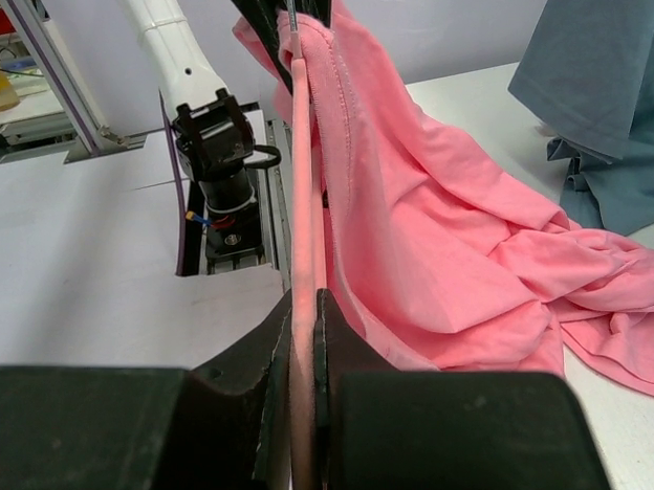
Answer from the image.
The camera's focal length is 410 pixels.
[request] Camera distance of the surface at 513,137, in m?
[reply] 0.592
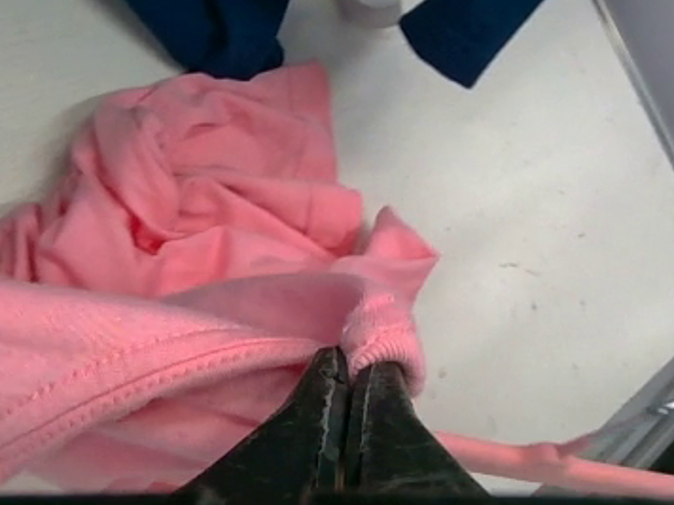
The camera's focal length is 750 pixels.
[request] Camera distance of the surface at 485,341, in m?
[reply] 0.505
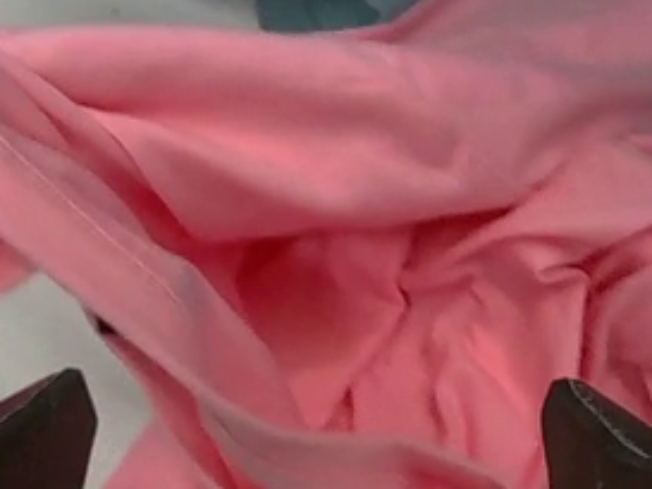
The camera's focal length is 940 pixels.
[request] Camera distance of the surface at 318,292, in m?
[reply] 0.311
